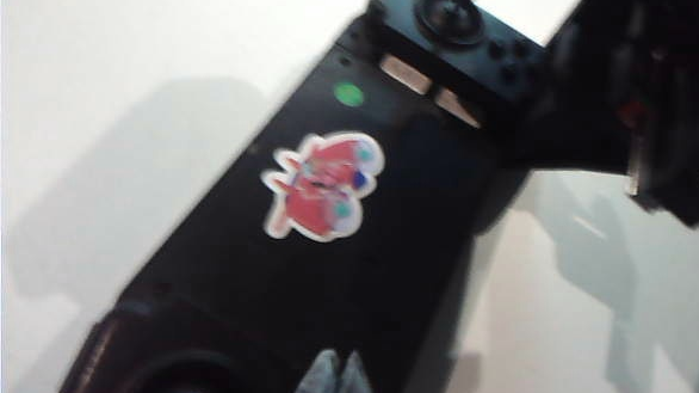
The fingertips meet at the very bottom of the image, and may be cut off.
Along the gripper's pointing direction, how far is the fingertip plane from the red-white sticker, in centimetres? No need to be exact. Don't use digits.
nine centimetres
Tell me whether the red-white sticker is left or right of the end effector.
left
